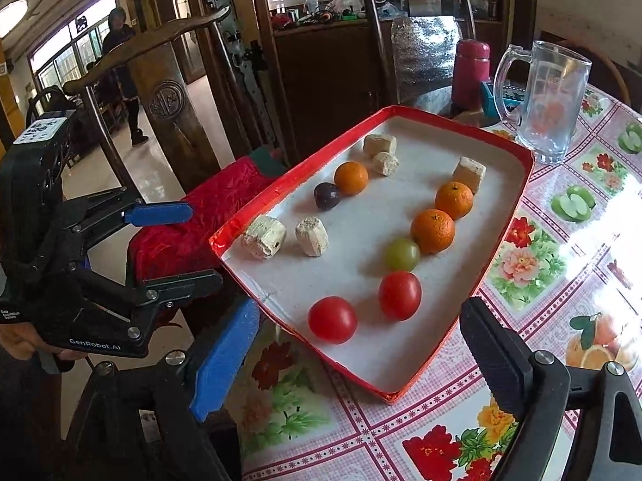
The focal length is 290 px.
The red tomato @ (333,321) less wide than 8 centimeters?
Yes

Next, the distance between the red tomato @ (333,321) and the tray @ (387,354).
4.5 centimeters

